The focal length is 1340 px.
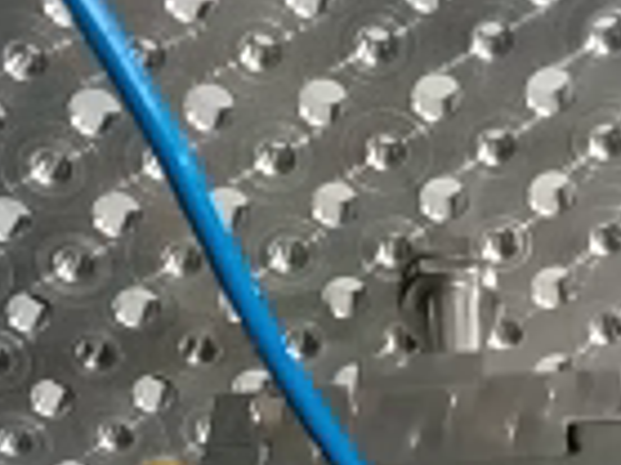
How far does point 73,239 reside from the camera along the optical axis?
255 mm

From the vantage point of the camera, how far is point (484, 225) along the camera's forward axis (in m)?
0.25

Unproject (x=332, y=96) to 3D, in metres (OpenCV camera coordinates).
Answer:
(0.004, -0.024, 0.237)

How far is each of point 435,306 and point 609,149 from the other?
0.04 meters

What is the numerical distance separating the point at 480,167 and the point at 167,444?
0.288 feet

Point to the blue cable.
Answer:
(145, 114)

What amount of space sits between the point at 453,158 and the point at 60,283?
78 millimetres

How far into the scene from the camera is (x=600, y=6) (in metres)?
0.23

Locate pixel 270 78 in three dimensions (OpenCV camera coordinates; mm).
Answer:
(-7, -26, 236)

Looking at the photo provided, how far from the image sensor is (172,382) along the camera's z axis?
26.8 cm

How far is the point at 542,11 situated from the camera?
0.23 meters

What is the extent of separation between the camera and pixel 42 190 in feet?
0.82

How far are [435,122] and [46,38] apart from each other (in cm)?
6.7

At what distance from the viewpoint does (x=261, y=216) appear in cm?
24.9

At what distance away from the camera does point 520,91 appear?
0.23 meters

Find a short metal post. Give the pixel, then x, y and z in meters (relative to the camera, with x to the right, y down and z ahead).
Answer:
(453, 301), at (0.026, 0.013, 0.244)
